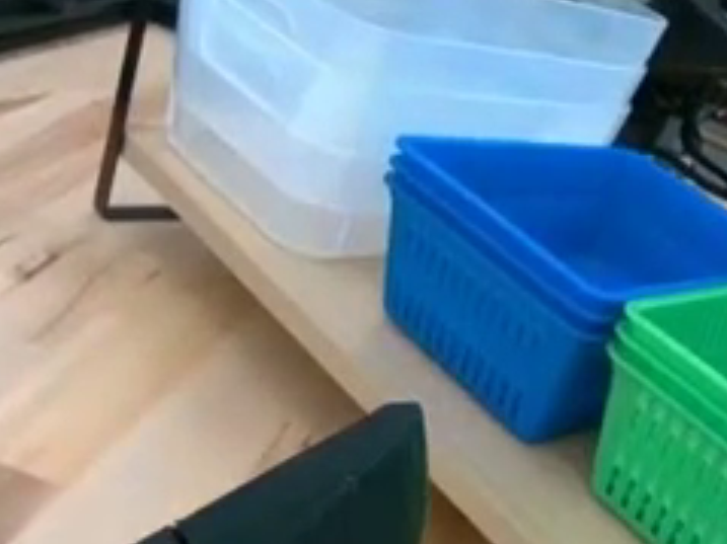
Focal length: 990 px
From where this photo was taken, how far away is the surface at [673, 390]? Answer in cm. Just the number.
28.6
how far apart the surface at [424, 19] and the surface at [406, 372]
Answer in cm. Just the number.
13.4
Quick one: depth of the surface at [272, 293]? Answer in cm. Just the number.
40.6
What is the depth value of the surface at [457, 37]? Answer in cm. Just the number.
39.4
For my depth test, please say which of the surface at [138, 31] and the surface at [406, 372] is the farther object.
surface at [138, 31]
Roughly how far is the surface at [485, 135] from the surface at [138, 31] in the actual scene? Answer in cm. Just the number.
18.4
